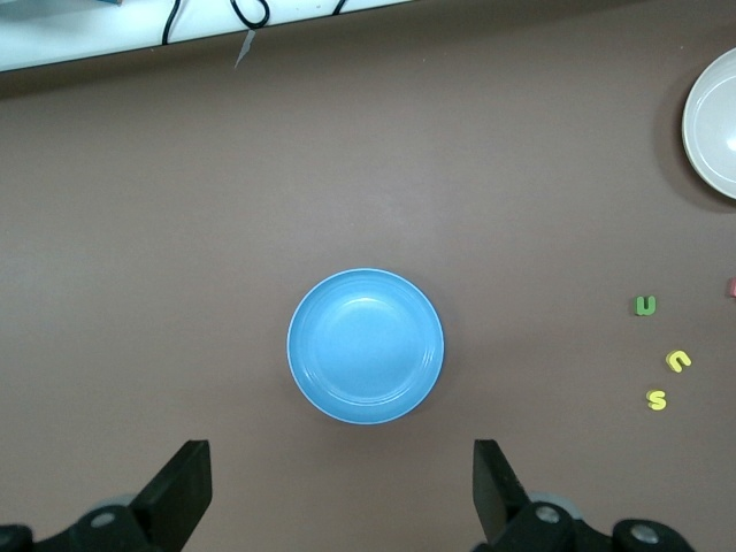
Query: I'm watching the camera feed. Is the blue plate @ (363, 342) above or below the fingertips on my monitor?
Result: The blue plate @ (363, 342) appears above the fingertips in the photo.
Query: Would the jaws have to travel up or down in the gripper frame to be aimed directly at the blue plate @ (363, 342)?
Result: Go down.
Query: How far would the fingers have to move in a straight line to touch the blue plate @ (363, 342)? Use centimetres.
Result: About 41.3 centimetres from the blue plate.
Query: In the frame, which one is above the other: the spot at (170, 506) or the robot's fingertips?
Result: In the frame, the robot's fingertips are above the spot at (170, 506).
